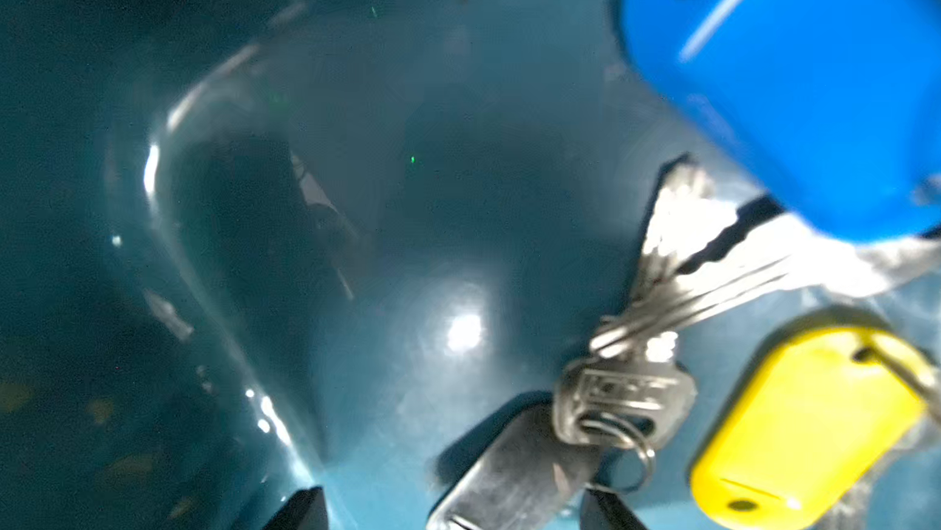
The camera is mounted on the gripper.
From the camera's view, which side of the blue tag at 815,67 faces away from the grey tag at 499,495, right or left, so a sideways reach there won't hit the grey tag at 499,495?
Right.
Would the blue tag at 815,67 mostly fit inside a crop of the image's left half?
No.
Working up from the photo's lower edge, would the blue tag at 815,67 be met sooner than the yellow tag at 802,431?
No.
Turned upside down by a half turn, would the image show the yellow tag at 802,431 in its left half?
Yes.
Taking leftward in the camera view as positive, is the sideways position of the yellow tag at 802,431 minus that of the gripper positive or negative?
Negative.
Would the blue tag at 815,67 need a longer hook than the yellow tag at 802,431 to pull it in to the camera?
No.
